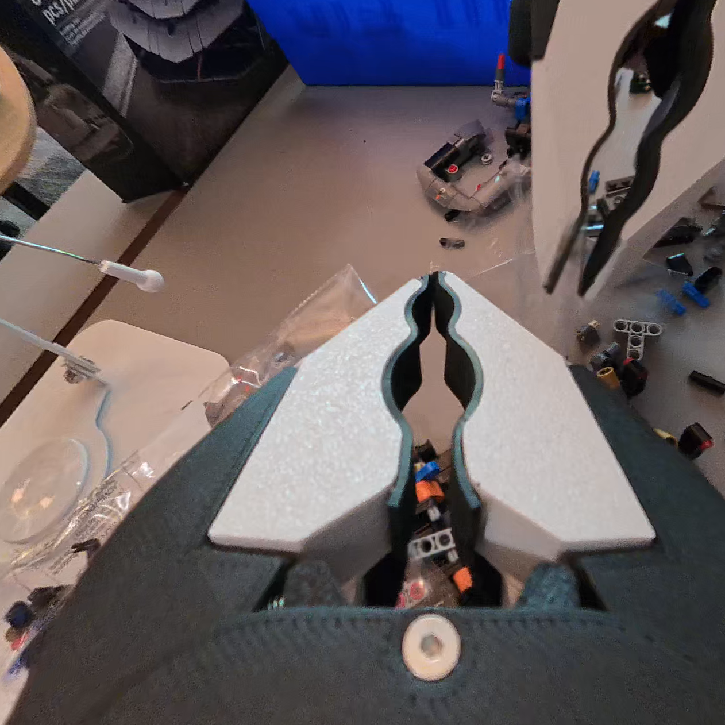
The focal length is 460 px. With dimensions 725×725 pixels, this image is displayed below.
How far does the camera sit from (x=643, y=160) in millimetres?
119

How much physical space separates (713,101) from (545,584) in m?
0.125

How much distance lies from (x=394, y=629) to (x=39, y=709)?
37 mm

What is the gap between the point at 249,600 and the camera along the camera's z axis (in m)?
0.062

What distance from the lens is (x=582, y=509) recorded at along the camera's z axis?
0.065 metres

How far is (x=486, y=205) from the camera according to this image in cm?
28.6

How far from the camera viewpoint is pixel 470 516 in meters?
0.071

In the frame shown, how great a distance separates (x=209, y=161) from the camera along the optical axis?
0.467m

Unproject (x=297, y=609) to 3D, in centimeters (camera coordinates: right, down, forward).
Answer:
(-0.7, 2.8, 5.7)

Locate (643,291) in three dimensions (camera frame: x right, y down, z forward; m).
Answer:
(0.155, -0.039, 0.231)

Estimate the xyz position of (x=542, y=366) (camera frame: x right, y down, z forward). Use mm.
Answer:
(37, 1, 91)

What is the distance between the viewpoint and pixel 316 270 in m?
0.338

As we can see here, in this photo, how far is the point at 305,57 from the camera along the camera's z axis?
16.79 inches

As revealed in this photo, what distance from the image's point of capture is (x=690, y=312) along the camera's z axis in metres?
0.215
